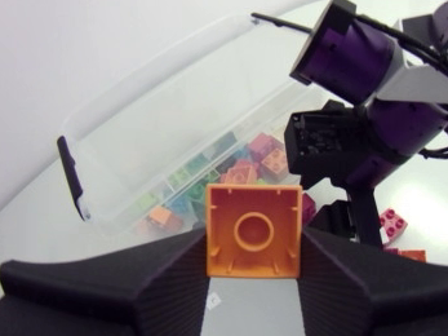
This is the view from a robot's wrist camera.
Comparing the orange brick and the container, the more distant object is the container.
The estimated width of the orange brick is 3.2cm.
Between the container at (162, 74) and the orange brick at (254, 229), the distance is 29.7cm.
